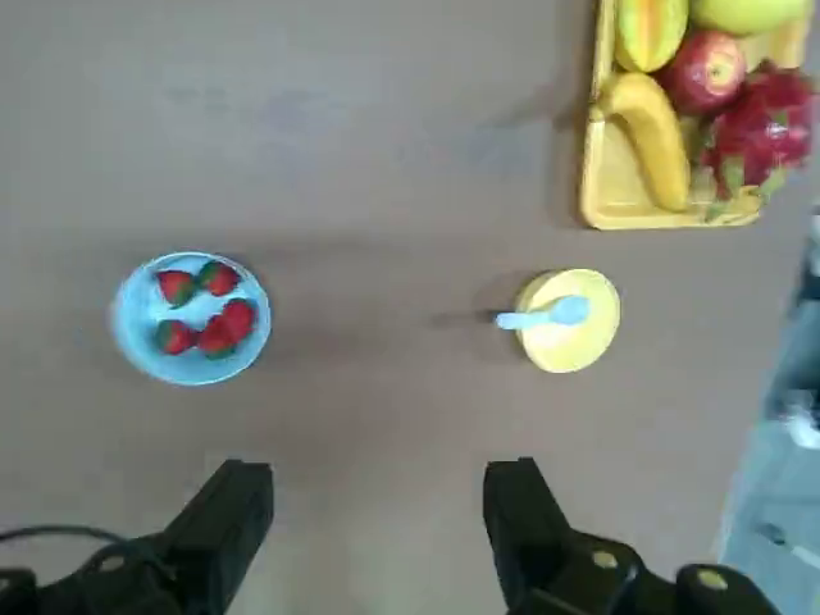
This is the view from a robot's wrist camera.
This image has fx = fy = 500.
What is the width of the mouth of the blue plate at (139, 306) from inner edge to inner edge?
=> 11.2 cm.
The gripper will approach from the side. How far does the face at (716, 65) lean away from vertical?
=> 81 degrees.
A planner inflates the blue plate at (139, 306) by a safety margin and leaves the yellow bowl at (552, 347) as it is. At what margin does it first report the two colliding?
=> 25.6 cm.
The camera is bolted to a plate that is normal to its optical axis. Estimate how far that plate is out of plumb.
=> 67 degrees.
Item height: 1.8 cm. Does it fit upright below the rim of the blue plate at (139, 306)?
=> Yes.
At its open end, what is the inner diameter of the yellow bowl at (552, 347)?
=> 10.8 cm.
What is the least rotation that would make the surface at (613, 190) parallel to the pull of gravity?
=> 88 degrees.
